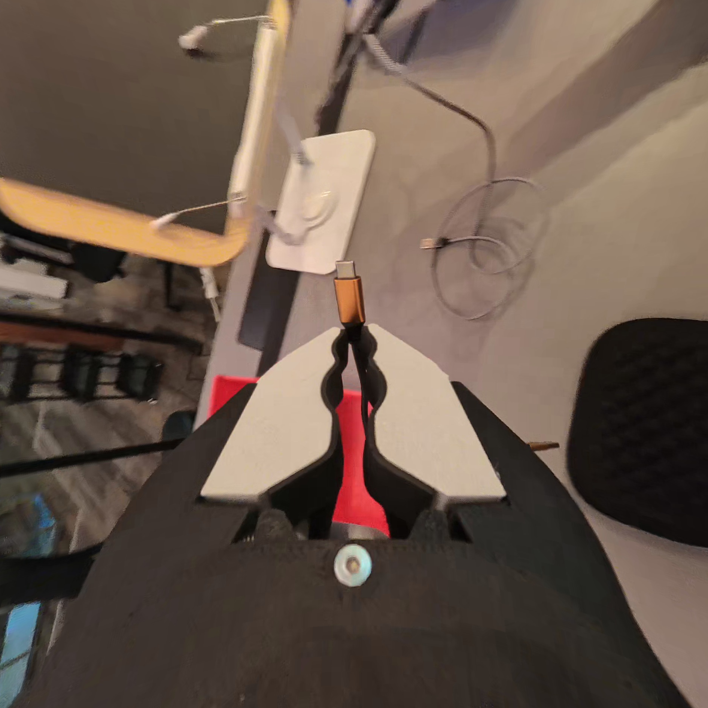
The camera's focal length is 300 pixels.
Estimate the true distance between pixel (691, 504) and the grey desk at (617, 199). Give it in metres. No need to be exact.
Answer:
Approximately 0.28 metres
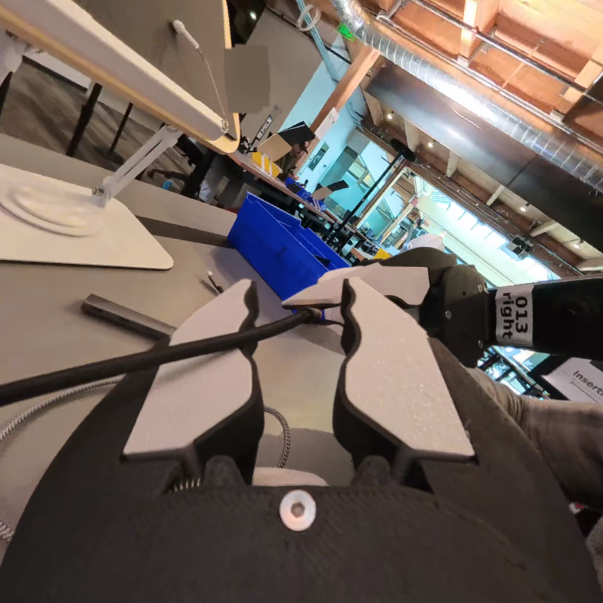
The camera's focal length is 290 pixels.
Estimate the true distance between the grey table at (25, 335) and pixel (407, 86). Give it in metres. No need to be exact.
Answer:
Approximately 5.24 metres
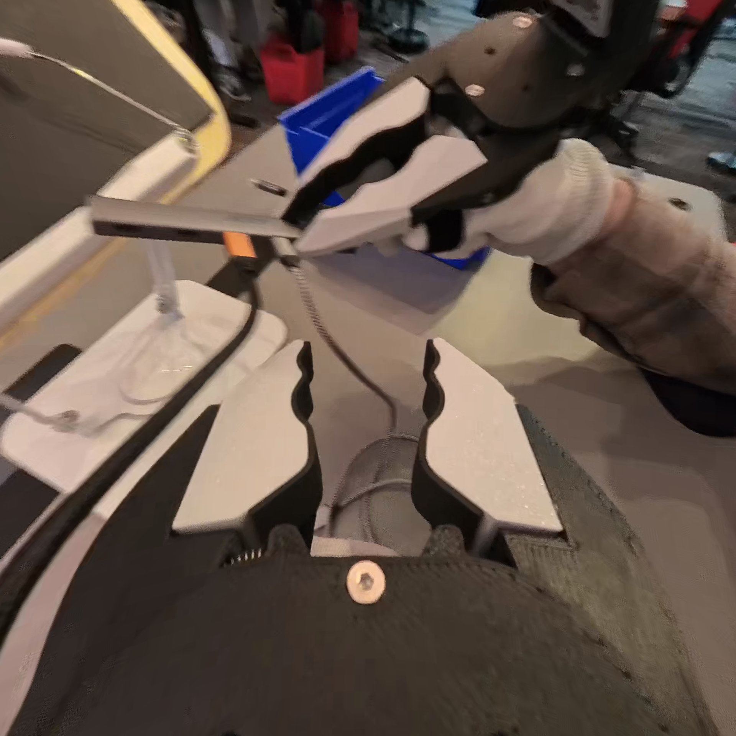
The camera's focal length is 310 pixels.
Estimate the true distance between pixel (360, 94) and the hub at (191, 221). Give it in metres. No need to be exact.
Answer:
Approximately 0.49 metres
